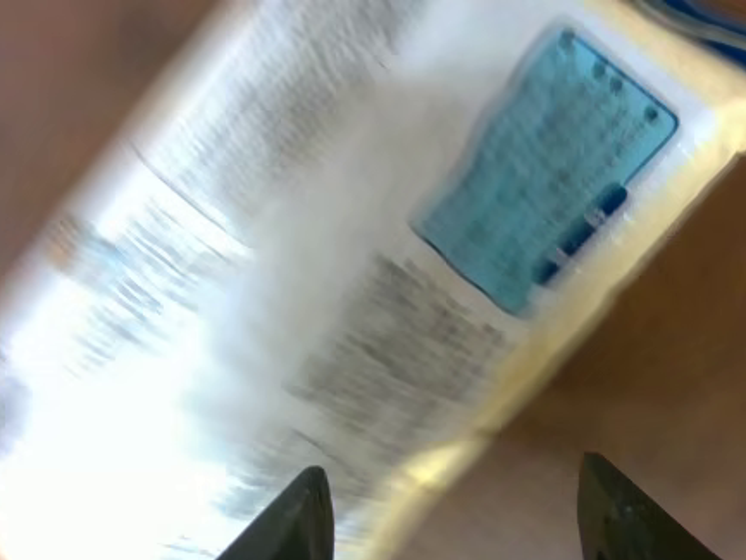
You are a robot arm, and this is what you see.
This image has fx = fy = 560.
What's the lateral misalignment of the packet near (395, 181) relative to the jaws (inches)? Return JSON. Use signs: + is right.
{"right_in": -0.6}
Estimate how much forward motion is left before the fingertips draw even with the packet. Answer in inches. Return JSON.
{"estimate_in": 3.7}
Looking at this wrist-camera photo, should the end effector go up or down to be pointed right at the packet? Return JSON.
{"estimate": "up"}
